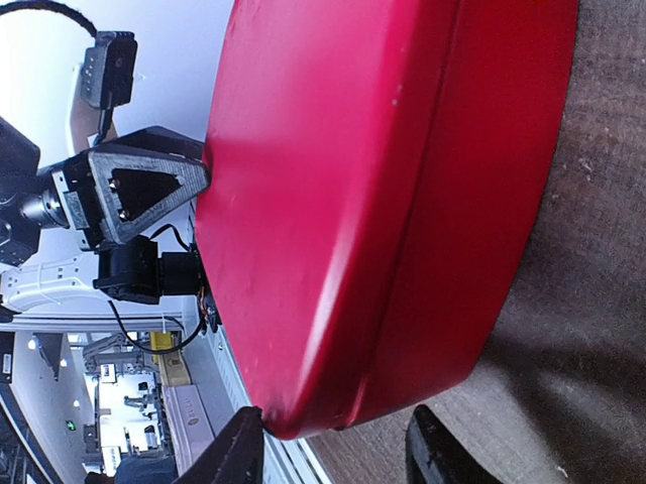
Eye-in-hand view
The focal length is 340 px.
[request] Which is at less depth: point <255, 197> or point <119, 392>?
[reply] Point <255, 197> is closest.
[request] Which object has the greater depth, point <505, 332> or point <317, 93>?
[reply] Point <505, 332> is further.
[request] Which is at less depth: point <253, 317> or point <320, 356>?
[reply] It looks like point <320, 356> is nearer.
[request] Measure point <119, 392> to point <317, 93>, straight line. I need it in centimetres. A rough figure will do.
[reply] My estimate is 433 cm.
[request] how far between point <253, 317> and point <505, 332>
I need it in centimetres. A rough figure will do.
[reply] It comes to 8 cm.
